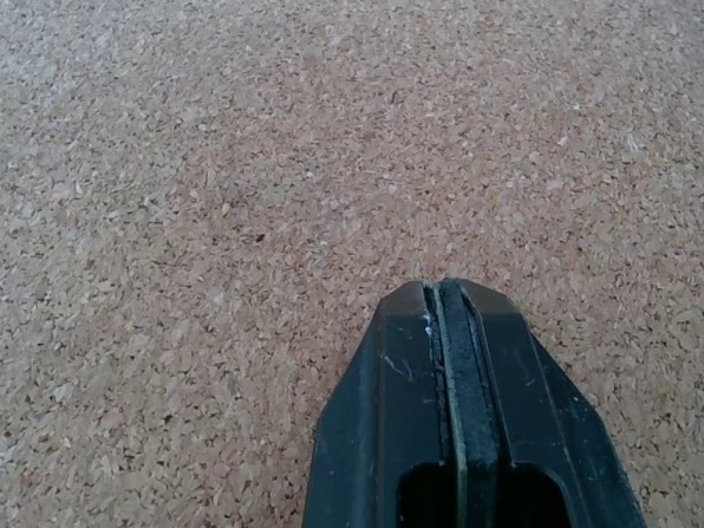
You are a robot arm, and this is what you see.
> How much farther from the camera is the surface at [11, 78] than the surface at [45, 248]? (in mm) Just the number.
26
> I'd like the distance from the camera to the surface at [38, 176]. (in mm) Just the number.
128
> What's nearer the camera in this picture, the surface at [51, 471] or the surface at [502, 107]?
surface at [51, 471]
